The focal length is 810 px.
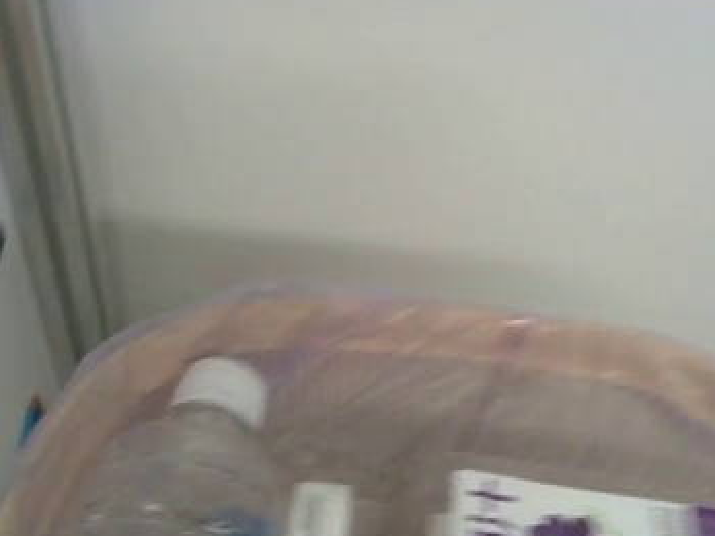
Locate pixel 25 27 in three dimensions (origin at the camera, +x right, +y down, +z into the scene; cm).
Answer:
(-16.1, -11.6, 39.1)

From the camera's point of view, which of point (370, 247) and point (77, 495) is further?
point (370, 247)

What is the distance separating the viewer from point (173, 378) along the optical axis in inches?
11.15

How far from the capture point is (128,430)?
0.885 ft

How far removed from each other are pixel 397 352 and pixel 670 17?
0.876ft

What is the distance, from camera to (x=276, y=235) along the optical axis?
21.95 inches

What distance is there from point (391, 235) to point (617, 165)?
0.497 ft

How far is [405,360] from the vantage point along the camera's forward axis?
0.304 m

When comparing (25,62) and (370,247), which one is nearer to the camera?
(25,62)

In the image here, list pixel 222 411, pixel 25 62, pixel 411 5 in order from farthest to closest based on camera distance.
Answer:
pixel 411 5 > pixel 25 62 > pixel 222 411

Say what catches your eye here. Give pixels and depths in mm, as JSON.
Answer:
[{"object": "bin", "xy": [524, 333], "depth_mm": 293}]

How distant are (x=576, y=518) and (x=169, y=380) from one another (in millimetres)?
143

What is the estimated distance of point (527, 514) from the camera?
0.806 feet

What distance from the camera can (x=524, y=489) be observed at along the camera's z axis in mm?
251

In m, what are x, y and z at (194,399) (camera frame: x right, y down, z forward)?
(-0.059, 0.047, 0.289)

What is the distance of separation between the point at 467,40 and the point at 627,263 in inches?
7.75

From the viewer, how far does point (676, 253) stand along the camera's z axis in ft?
1.774

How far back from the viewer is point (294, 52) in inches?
18.50
